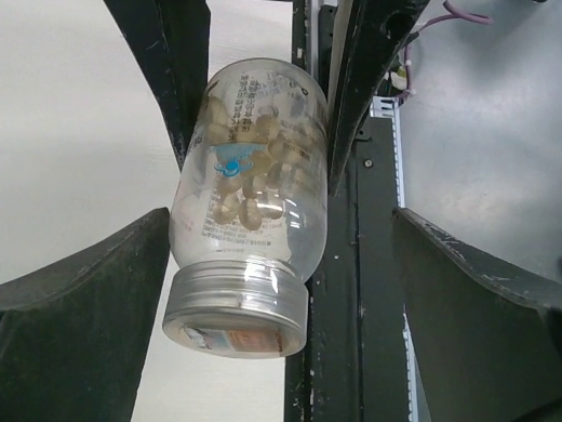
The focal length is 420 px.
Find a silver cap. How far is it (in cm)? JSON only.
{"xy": [237, 310], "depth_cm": 10.7}
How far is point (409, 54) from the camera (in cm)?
62.8
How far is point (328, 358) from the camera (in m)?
0.47
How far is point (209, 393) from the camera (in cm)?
42.9
